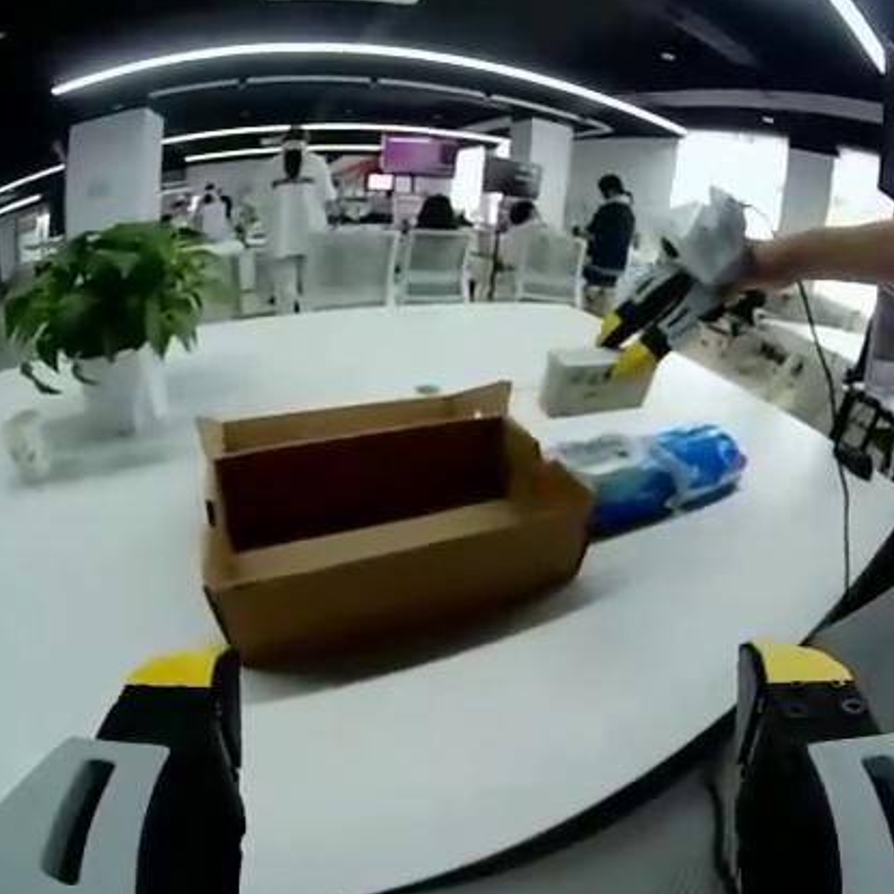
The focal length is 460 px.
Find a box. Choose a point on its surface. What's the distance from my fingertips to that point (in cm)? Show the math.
Where the fingertips would meet: pixel (473, 628), depth ≈ 12.4 cm
Box: pixel (580, 384), depth ≈ 41.3 cm
Ahead = object depth - fingertip depth = 41.3 - 12.4 = 28.9 cm
Right of the fingertips ≈ 9.3 cm
Down from the fingertips ≈ -11.3 cm
Total distance = √(ahead² + right² + down²) = √(28.9² + 9.3² + (-11.3)²) = 32.4 cm
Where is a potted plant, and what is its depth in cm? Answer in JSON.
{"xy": [102, 311], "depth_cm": 39.7}
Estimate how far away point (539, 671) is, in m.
0.306
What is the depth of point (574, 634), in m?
0.339
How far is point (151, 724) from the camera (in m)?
0.061
